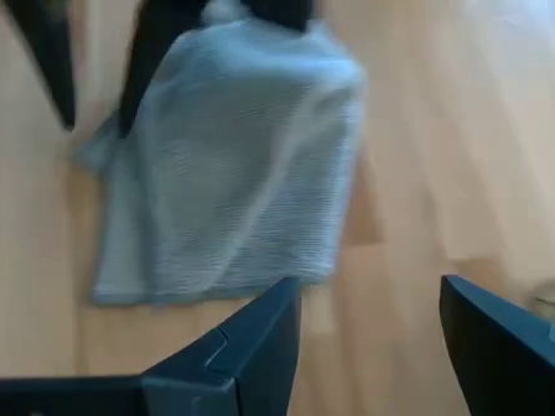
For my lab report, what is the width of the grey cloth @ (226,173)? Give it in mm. 168 mm
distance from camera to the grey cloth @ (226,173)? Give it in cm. 25.0 cm
